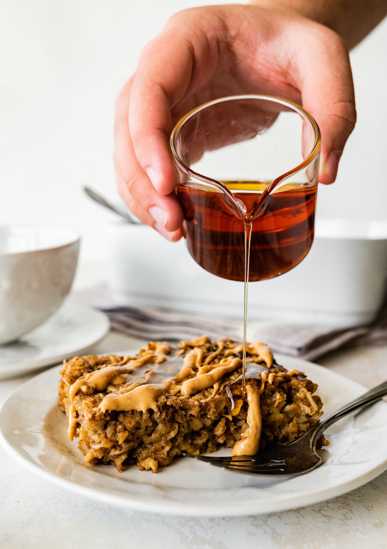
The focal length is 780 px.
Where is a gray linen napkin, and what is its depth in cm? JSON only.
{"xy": [256, 330], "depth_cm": 44.3}
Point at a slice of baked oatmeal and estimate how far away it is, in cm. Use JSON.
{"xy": [183, 402], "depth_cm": 30.2}
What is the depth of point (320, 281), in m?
0.465
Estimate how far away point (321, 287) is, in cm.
46.7
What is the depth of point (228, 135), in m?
0.358
